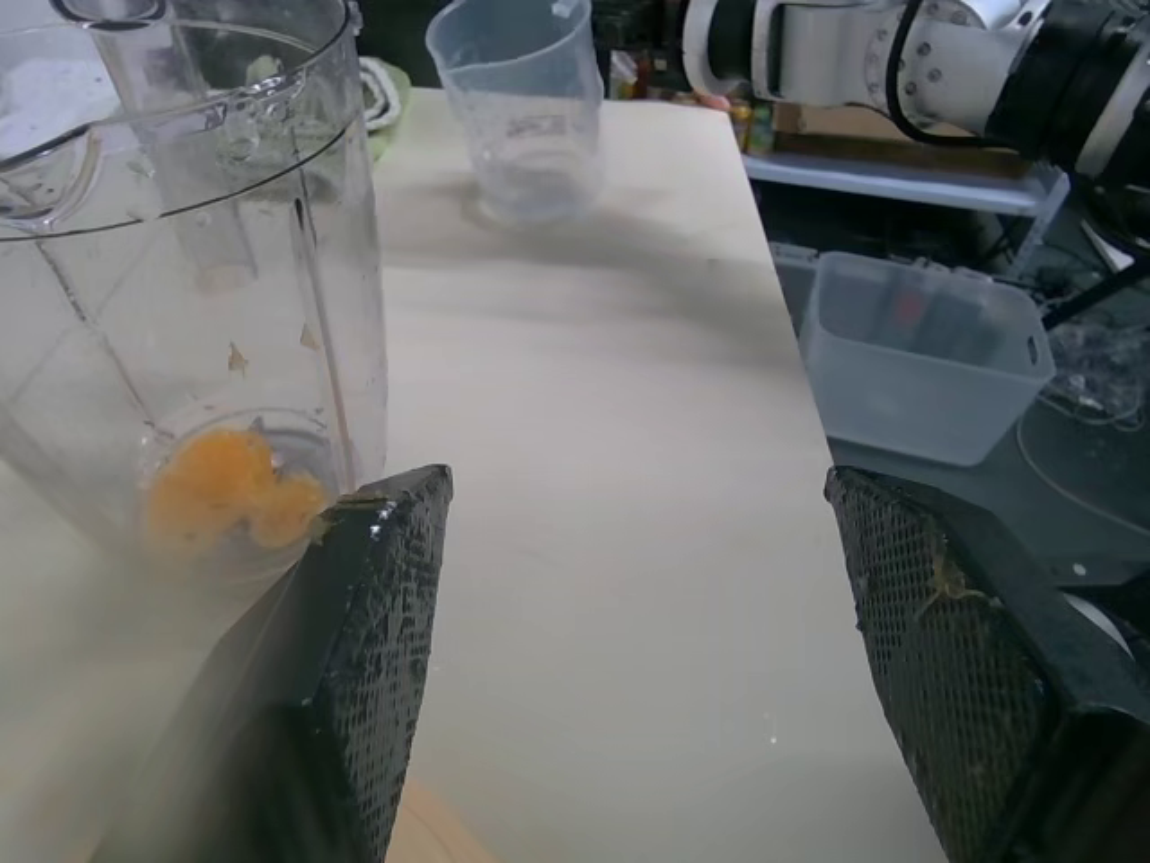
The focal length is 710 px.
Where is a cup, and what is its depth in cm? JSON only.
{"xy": [518, 99], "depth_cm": 37.7}
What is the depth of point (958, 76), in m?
0.31
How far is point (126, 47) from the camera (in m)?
0.20
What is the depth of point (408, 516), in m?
0.08
